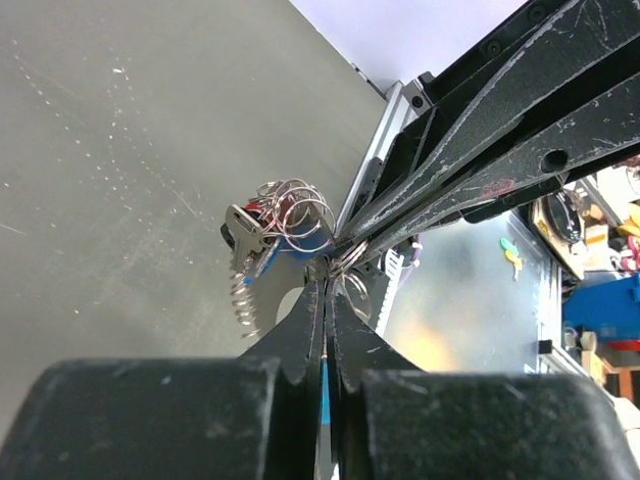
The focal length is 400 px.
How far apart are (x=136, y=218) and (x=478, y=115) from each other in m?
0.35

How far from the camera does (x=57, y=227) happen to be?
35.0 cm

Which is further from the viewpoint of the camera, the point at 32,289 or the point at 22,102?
the point at 22,102

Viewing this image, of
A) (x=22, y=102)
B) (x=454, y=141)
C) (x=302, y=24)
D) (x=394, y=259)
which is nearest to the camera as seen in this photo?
(x=454, y=141)

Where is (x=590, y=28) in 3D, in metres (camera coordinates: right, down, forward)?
(0.086, -0.067, 0.124)

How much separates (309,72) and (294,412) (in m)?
0.63

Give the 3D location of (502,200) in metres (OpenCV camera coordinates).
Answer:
(0.085, -0.018, 0.183)

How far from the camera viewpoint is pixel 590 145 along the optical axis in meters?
0.13

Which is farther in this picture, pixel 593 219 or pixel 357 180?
pixel 593 219

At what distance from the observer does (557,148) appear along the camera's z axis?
137mm

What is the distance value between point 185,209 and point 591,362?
263.8 cm

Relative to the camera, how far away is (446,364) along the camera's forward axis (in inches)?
23.69

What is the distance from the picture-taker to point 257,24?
57.7 centimetres

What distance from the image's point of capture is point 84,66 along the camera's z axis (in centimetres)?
40.6

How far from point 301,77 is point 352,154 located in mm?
139

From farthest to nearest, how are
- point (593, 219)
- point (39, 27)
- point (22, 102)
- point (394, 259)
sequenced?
point (593, 219) → point (394, 259) → point (39, 27) → point (22, 102)

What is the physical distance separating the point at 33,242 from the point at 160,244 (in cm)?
10.5

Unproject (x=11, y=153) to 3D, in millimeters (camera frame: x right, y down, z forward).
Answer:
(-269, -75, 346)

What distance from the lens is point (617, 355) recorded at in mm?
2685

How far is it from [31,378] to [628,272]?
10.516 ft

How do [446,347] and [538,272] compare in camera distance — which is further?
[538,272]

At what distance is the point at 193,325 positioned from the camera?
1.303 feet

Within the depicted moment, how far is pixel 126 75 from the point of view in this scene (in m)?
0.43
